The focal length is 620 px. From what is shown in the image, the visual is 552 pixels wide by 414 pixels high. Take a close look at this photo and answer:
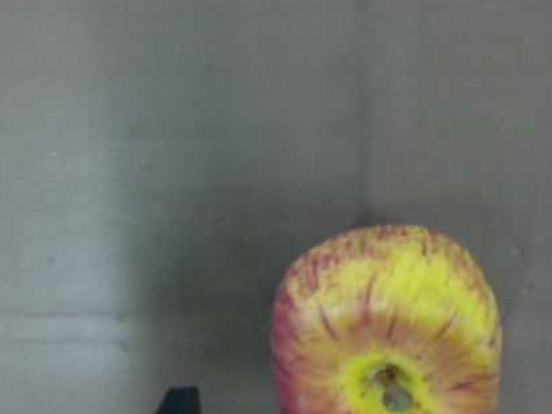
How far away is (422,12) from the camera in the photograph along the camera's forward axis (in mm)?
203

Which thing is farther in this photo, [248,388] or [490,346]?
[248,388]

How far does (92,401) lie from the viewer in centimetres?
23.5

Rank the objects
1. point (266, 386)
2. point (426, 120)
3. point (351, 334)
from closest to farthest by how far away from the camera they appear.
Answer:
point (351, 334), point (426, 120), point (266, 386)

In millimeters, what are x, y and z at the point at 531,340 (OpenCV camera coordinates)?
(91, 48, 213)

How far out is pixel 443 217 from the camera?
21.0 centimetres

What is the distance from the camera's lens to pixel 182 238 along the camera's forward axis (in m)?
0.223

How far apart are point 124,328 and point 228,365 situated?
1.58 inches

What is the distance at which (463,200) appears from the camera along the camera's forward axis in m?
0.209

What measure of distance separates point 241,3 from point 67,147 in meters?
0.079

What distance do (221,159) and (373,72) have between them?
60 millimetres

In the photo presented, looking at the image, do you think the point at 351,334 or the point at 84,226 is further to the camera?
the point at 84,226

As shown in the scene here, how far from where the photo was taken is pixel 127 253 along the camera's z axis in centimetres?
22.7

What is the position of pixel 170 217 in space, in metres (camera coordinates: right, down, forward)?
(-0.037, 0.004, 0.223)

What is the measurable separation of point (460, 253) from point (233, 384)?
102 millimetres

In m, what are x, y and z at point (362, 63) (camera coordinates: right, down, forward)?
(0.029, -0.049, 0.207)

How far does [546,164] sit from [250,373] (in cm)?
12.9

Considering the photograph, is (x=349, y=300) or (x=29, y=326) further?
(x=29, y=326)

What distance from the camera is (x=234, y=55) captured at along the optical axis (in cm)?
21.1

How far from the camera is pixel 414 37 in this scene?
0.669ft

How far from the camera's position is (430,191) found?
21.0 cm

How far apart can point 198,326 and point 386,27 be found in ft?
0.410

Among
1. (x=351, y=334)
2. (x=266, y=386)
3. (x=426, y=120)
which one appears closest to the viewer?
(x=351, y=334)
